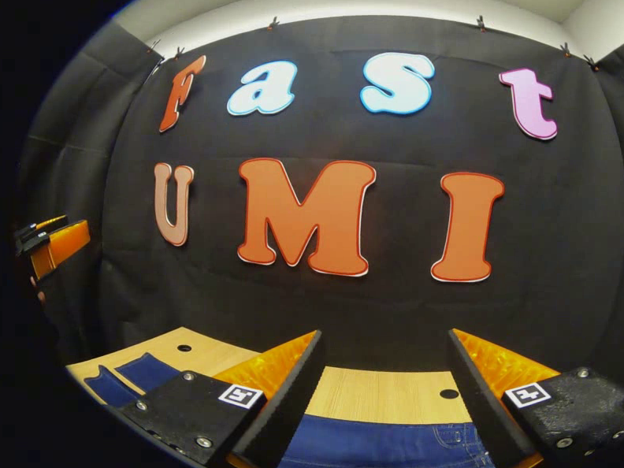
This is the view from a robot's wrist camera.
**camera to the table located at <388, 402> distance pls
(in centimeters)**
Around 45.5 cm.

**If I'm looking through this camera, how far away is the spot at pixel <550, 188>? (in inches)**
Around 15.0 in.

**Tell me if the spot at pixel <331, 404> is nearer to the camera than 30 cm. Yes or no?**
No.

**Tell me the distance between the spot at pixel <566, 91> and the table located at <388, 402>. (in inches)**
Around 43.1 in.

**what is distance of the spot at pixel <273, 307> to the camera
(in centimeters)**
Around 60.6 cm.

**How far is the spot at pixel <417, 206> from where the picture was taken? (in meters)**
Around 0.473 m.

